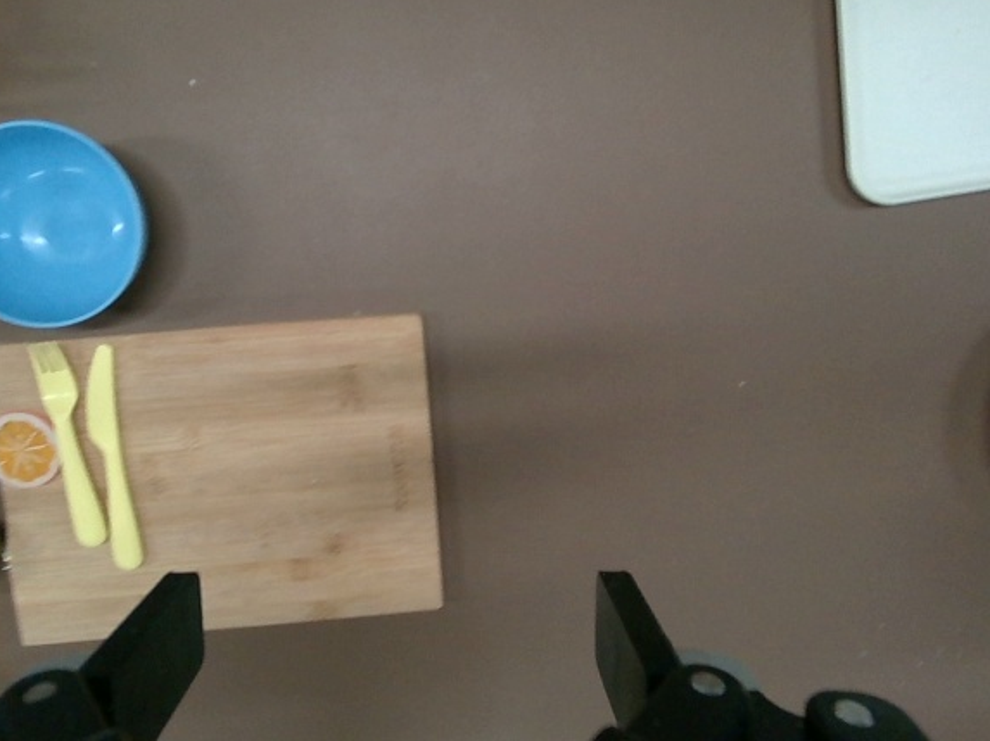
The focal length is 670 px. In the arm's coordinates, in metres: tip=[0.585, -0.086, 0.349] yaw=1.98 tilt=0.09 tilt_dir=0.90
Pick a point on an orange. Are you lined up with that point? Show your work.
Orange: pixel (19, 443)
Where the gripper would land: (408, 339)
Error right in the image ≈ -0.289 m
Error up in the image ≈ -0.068 m
Image right, in the arm's axes = (cos(yaw), sin(yaw)) = (cos(1.98), sin(1.98)) = (-0.398, 0.917)
Image up, in the arm's axes = (-sin(yaw), cos(yaw)) = (-0.917, -0.398)
Move = error right × image right + error up × image up = -0.289 × (-0.398, 0.917) + (-0.068) × (-0.917, -0.398) = (0.177, -0.238) m
Target = tip + move = (0.585, -0.086) + (0.177, -0.238) = (0.762, -0.324) m
Length of the move = √(0.177² + (-0.238)²) = 0.297 m
Lined up (within 0.02 m)? 0.297 ≥ 0.02, so no
